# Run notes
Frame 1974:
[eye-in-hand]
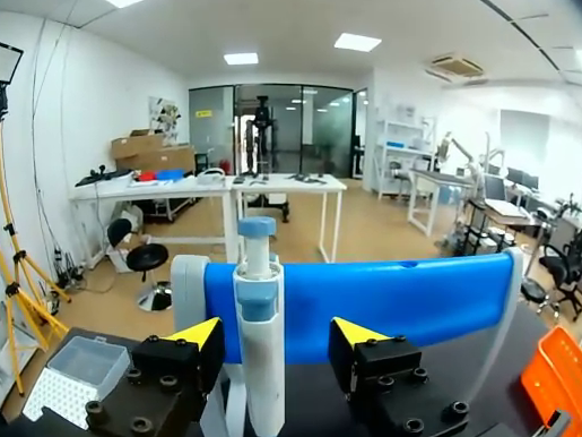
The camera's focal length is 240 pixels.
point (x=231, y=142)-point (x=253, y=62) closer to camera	Point (x=253, y=62).
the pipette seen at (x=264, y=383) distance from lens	0.10 m.
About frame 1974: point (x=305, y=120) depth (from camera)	5.32 m.
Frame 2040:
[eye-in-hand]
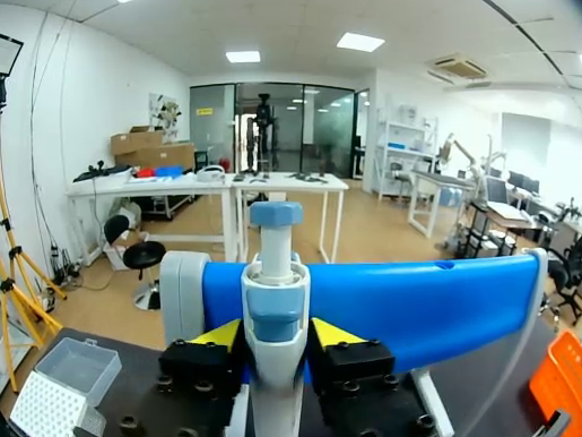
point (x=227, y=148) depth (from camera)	5.38 m.
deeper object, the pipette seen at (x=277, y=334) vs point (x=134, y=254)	Point (x=134, y=254).
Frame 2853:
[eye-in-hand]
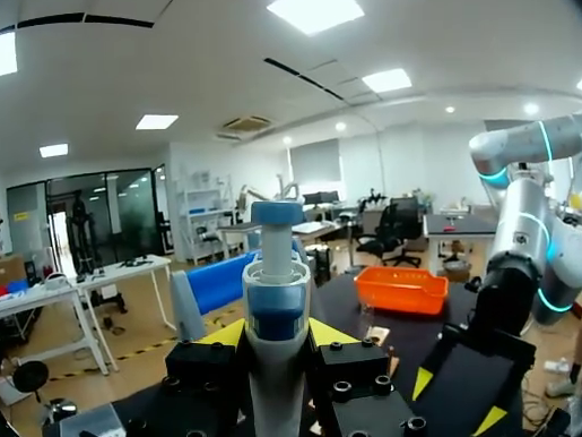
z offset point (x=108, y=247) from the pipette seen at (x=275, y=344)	4.22 m.
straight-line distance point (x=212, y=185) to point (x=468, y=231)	4.85 m.
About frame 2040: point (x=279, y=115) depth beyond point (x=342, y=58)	1.59 m.
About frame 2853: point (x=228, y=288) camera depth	0.37 m.
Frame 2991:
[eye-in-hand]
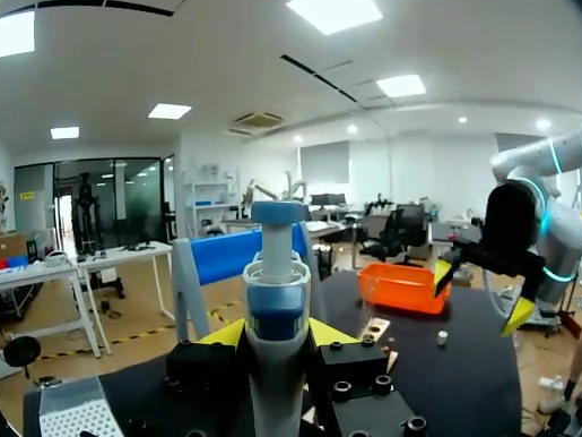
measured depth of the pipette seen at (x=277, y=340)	0.08 m.
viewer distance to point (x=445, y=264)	0.22 m.
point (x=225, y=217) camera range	5.10 m.
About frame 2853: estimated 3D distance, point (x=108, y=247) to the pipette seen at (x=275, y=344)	5.94 m.
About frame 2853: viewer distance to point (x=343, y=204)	5.79 m.
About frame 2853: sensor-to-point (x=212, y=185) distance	5.13 m.
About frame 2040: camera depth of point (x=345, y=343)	0.08 m.
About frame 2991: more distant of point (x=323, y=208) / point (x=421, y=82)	Point (x=323, y=208).
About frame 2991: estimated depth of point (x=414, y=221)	3.10 m.
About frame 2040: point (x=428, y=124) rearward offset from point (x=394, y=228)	0.98 m.
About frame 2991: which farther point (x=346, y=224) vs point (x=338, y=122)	Point (x=338, y=122).
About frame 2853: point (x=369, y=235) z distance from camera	2.77 m.
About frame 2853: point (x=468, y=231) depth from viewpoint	1.54 m.
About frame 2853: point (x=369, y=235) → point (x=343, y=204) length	3.09 m.
